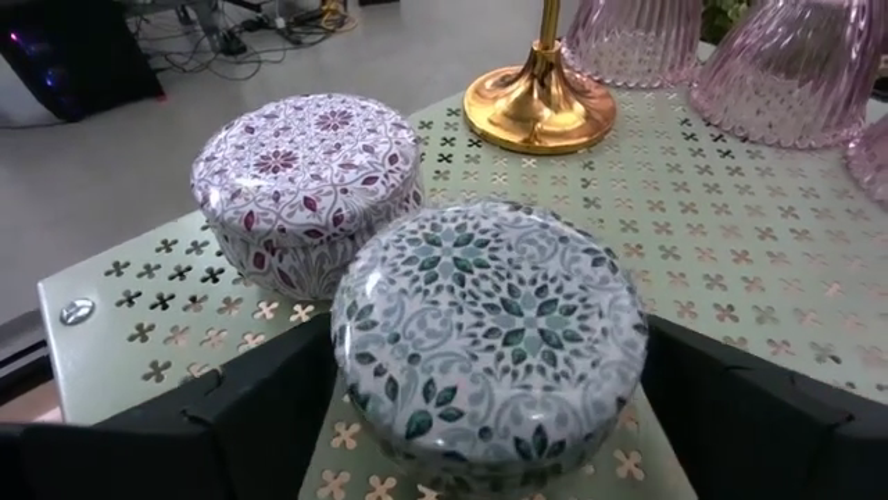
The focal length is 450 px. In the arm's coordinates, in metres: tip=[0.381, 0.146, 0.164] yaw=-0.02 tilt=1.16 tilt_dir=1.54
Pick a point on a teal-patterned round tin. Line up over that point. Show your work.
Teal-patterned round tin: pixel (494, 334)
Going straight down, the gripper lands at: (489, 333)
Offset right in the picture ~ -0.003 m
Offset up in the picture ~ -0.018 m
Picture right, in the arm's axes = (cos(yaw), sin(yaw)) = (cos(-0.02), sin(-0.02)) = (1.000, -0.020)
Picture up, in the arm's axes = (-sin(yaw), cos(yaw)) = (0.020, 1.000)
Move = offset right * picture right + offset up * picture up = -0.003 * (1.000, -0.020) + (-0.018) * (0.020, 1.000) = (-0.003, -0.018) m
Goal = tip + move = (0.381, 0.146) + (-0.003, -0.018) = (0.378, 0.128) m
Distance to move = sqrt((-0.003)**2 + (-0.018)**2) = 0.018 m
Lined up before moving (within 0.02 m)? 0.018 < 0.02, so yes
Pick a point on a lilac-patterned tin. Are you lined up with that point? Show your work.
Lilac-patterned tin: pixel (307, 175)
Going straight down, the gripper lands at: (489, 333)
Offset right in the picture ~ -0.046 m
Offset up in the picture ~ 0.029 m
Picture right, in the arm's axes = (cos(yaw), sin(yaw)) = (cos(-0.02), sin(-0.02)) = (1.000, -0.020)
Picture up, in the arm's axes = (-sin(yaw), cos(yaw)) = (0.020, 1.000)
Move = offset right * picture right + offset up * picture up = -0.046 * (1.000, -0.020) + 0.029 * (0.020, 1.000) = (-0.045, 0.030) m
Goal = tip + move = (0.381, 0.146) + (-0.045, 0.030) = (0.336, 0.176) m
Distance to move = sqrt((-0.045)**2 + 0.030**2) = 0.054 m
Lined up (within 0.02 m)? 0.054 >= 0.02, so no
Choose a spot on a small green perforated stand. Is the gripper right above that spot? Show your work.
Small green perforated stand: pixel (777, 320)
Going straight down, the gripper lands at: (489, 333)
Offset right in the picture ~ 0.093 m
Offset up in the picture ~ 0.020 m
Picture right, in the arm's axes = (cos(yaw), sin(yaw)) = (cos(-0.02), sin(-0.02)) = (1.000, -0.020)
Picture up, in the arm's axes = (-sin(yaw), cos(yaw)) = (0.020, 1.000)
Move = offset right * picture right + offset up * picture up = 0.093 * (1.000, -0.020) + 0.020 * (0.020, 1.000) = (0.093, 0.018) m
Goal = tip + move = (0.381, 0.146) + (0.093, 0.018) = (0.474, 0.164) m
Distance to move = sqrt(0.093**2 + 0.018**2) = 0.095 m
Lined up (within 0.02 m)? 0.095 >= 0.02, so no
